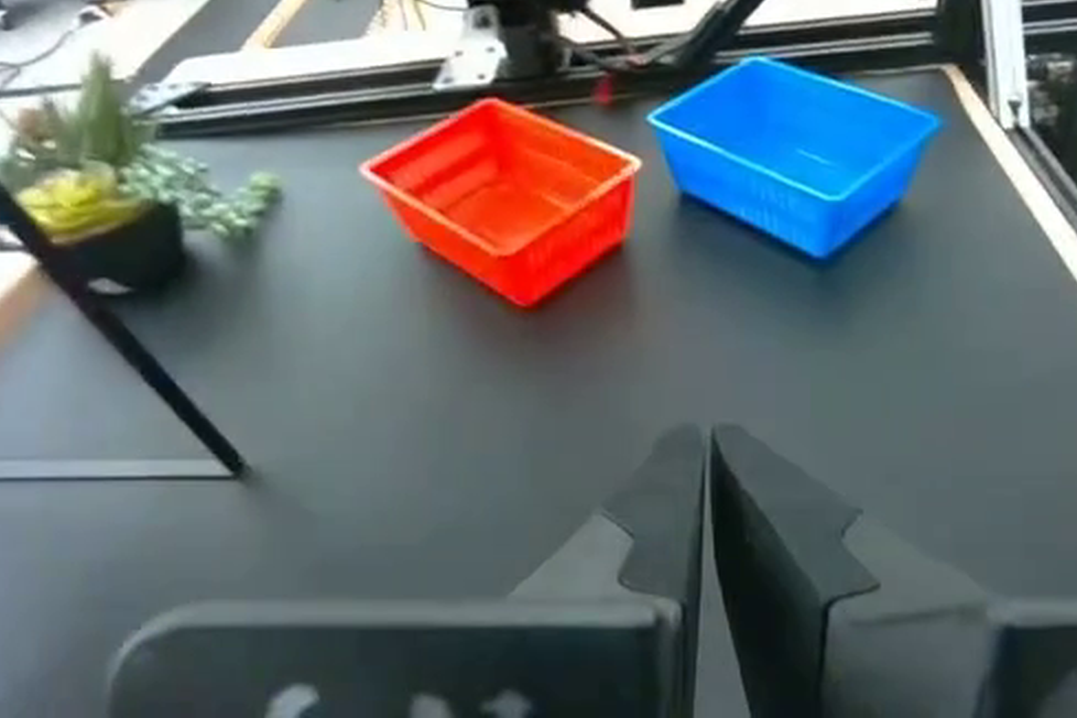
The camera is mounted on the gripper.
> For the blue basket at 793,148, is its width over 3 inches? Write 1 for yes and 0 for no.
1
> i need the depth for the blue basket at 793,148
Tell me briefly.
The blue basket at 793,148 sits 20.6 inches from the camera.
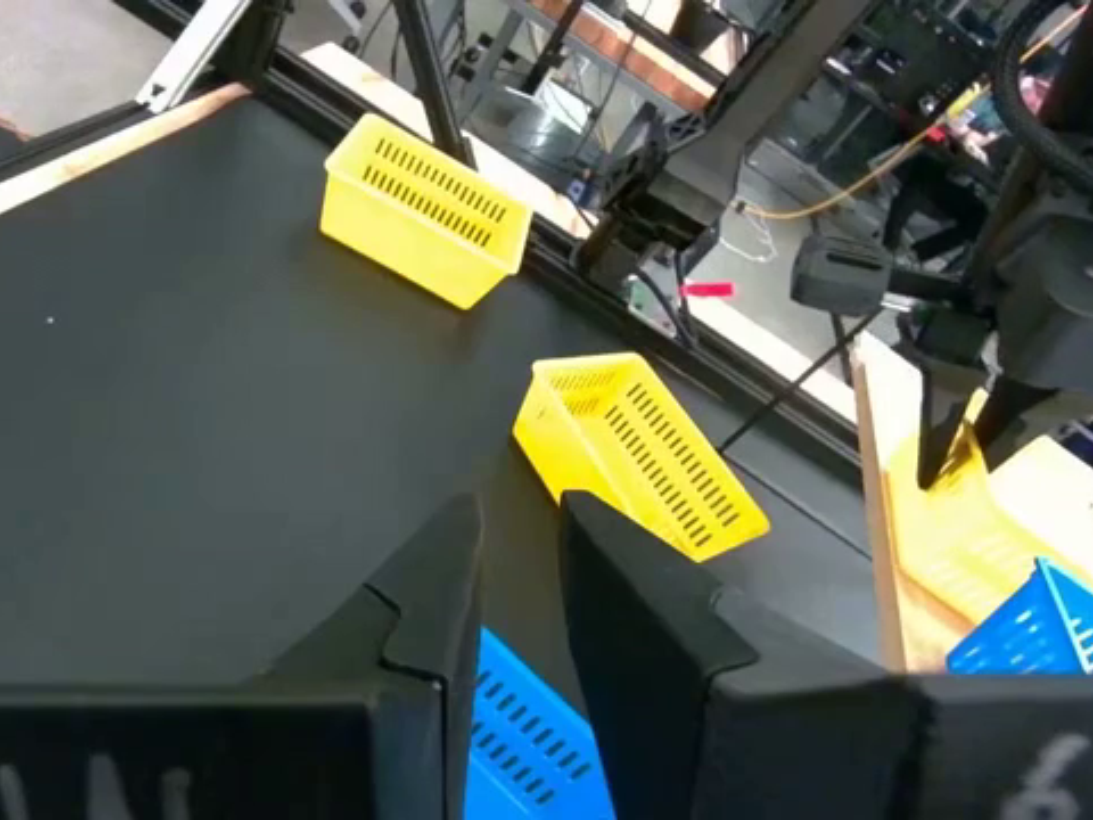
> For the yellow basket at 376,219, is its width over 3 inches? Write 1 for yes and 0 for no.
1
> i need the depth for the yellow basket at 376,219
Tell me briefly.
The yellow basket at 376,219 sits 21.1 inches from the camera.
